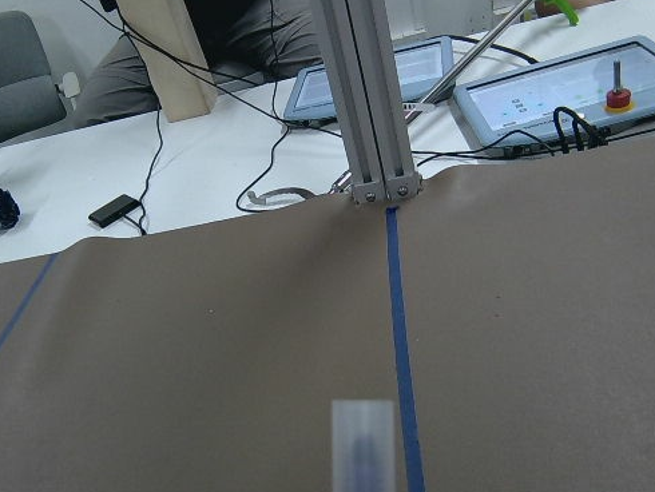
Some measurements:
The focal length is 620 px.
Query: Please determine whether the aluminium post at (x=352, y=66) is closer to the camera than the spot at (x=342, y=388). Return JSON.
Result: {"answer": false}
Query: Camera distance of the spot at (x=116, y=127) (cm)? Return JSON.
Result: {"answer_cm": 132.8}
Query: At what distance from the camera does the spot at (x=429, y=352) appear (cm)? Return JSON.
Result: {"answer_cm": 45.8}
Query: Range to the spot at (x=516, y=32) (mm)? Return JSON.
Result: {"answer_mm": 1158}
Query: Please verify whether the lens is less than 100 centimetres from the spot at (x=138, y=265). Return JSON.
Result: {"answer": true}
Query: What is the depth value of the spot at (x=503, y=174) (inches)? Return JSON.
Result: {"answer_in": 24.6}
